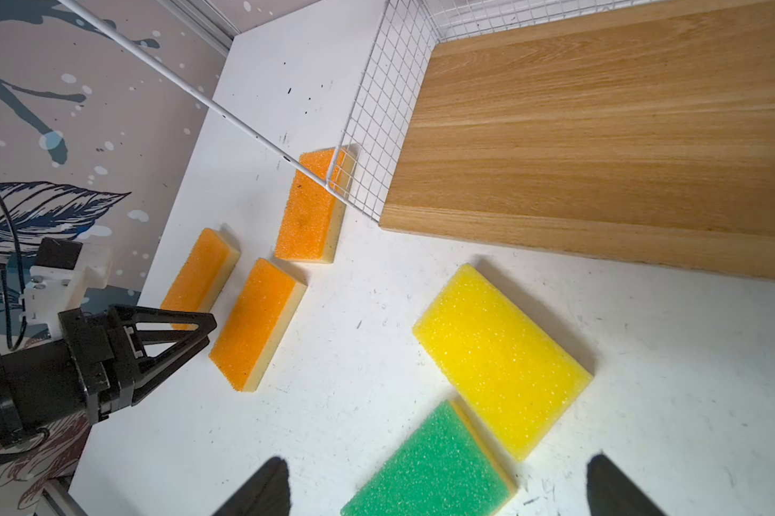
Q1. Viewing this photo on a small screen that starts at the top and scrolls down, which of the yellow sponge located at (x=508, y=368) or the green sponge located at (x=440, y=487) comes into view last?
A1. the green sponge

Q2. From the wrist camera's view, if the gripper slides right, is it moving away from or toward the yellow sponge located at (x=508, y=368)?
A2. toward

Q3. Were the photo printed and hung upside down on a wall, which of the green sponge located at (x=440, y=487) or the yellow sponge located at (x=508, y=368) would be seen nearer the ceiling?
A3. the green sponge

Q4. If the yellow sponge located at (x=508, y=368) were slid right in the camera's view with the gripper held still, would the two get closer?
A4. no

